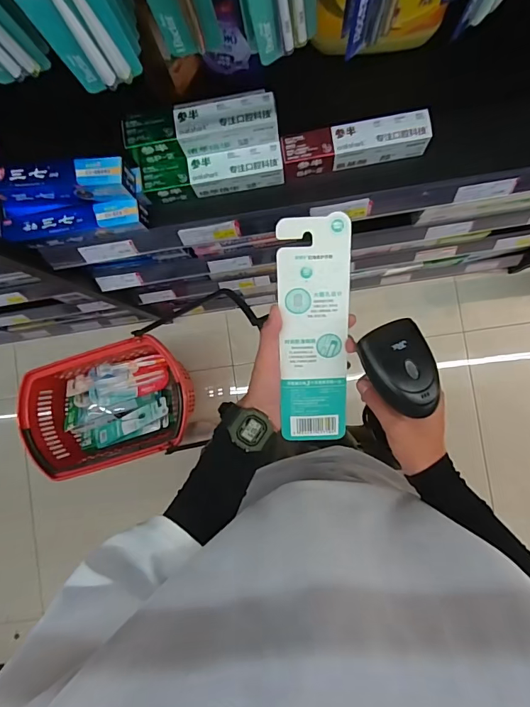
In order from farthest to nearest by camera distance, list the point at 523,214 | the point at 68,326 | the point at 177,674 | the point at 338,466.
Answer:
the point at 68,326 > the point at 523,214 > the point at 338,466 > the point at 177,674

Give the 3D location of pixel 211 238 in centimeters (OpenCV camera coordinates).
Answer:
(-9.3, -20.0, 72.6)

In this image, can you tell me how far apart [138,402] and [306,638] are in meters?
1.056

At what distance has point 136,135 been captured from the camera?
61.0cm

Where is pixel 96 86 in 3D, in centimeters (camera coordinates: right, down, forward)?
(-19.3, -30.7, 48.2)

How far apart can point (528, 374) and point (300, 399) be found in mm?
1359

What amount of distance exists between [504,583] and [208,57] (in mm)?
762

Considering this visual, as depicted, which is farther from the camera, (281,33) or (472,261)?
(472,261)

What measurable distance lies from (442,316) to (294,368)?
3.852ft

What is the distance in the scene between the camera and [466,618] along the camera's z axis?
0.265 metres

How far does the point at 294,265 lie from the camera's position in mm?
400

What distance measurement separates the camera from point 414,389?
382 millimetres

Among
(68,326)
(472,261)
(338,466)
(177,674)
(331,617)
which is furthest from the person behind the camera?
(68,326)

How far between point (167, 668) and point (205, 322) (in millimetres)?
1277

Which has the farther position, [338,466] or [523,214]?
[523,214]

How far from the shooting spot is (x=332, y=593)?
28.2 cm

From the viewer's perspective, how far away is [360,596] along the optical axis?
282mm

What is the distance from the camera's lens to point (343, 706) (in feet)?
0.655

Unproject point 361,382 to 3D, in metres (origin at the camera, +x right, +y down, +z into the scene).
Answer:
(0.102, 0.031, 0.446)

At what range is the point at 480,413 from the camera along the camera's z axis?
1.389 metres

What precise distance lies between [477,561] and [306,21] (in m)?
0.529

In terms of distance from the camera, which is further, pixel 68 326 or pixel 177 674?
pixel 68 326

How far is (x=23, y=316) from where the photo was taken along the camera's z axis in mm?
1195
